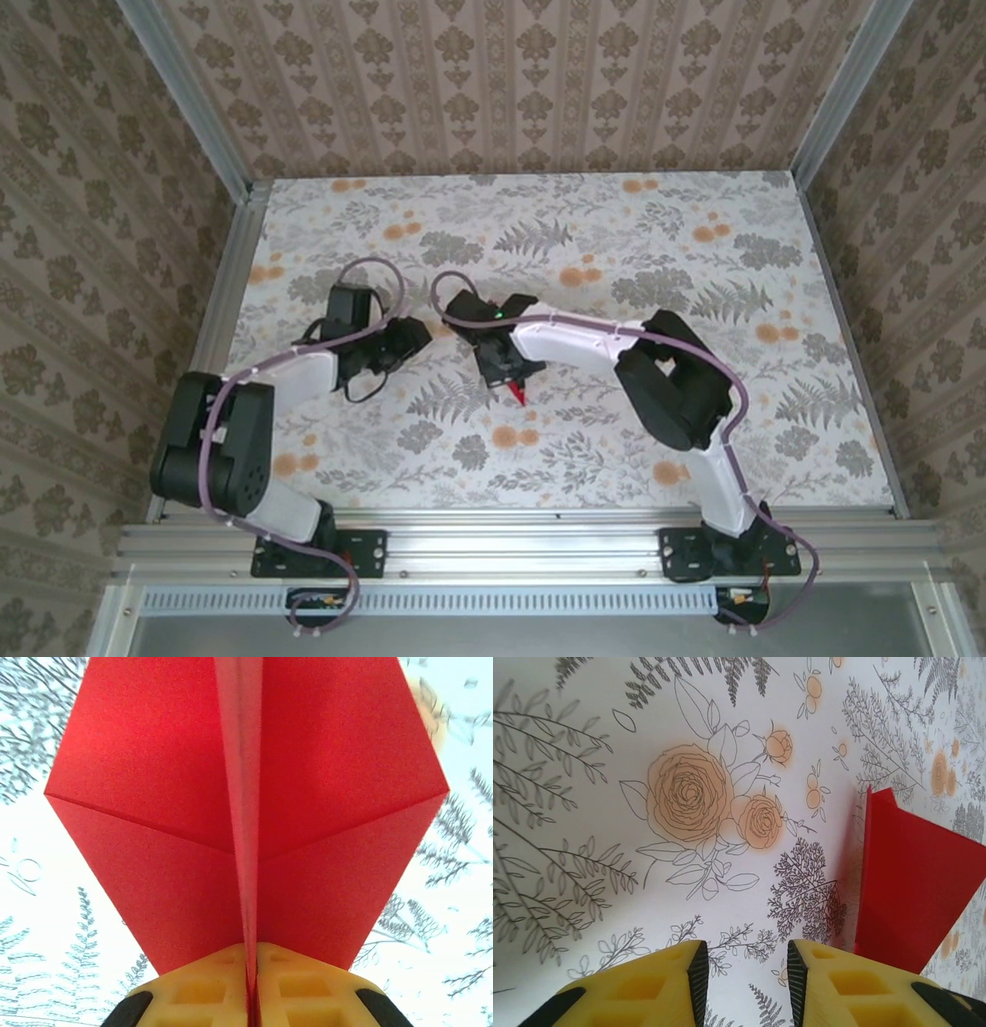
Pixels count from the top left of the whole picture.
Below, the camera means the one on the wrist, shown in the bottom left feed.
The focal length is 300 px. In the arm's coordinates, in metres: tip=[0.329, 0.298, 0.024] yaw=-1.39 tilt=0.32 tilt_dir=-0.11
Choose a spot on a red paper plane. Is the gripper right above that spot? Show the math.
Red paper plane: pixel (324, 804)
Going straight down, the gripper lands at: (249, 940)
Gap right in the image ≈ 0.022 m
Gap up in the image ≈ 0.047 m
Image right, in the arm's axes = (cos(yaw), sin(yaw)) = (cos(-1.39), sin(-1.39)) = (0.180, -0.984)
Image up, in the arm's axes = (-sin(yaw), cos(yaw)) = (0.984, 0.180)
Move = gap right × image right + gap up × image up = 0.022 × (0.180, -0.984) + 0.047 × (0.984, 0.180) = (0.050, -0.013) m
New position = tip + move = (0.329, 0.298) + (0.050, -0.013) = (0.379, 0.285) m
Distance to move = √(0.050² + (-0.013)²) = 0.052 m
Lined up (within 0.02 m)? 0.052 ≥ 0.02, so no
